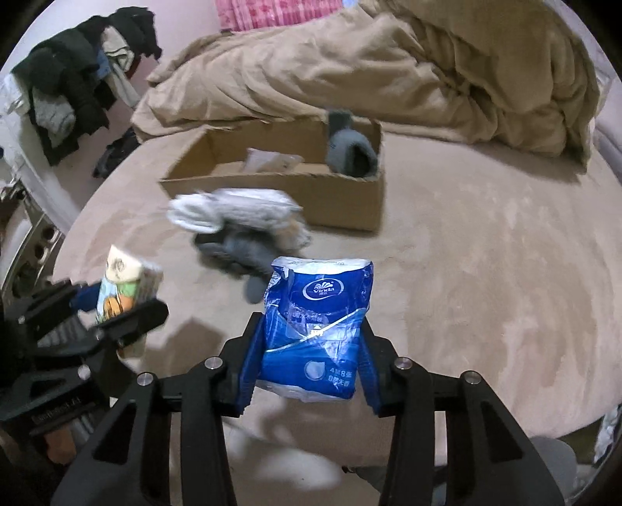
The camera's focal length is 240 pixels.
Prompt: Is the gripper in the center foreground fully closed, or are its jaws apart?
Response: Its jaws are apart, with a packet held between them.

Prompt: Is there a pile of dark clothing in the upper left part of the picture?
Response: Yes, dark clothes are heaped there.

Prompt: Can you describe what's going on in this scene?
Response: A black gripper is holding a shiny blue and white packet above a beige, rounded surface that looks like a bed or large cushion. Behind it are an open cardboard box with a few things inside, some white and grey bundles, and a rumpled tan blanket. Another black gripper at the left is near a small colorful pack, and dark clothes are piled in the upper left.

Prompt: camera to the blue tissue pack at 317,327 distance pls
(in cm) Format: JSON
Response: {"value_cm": 10.0}

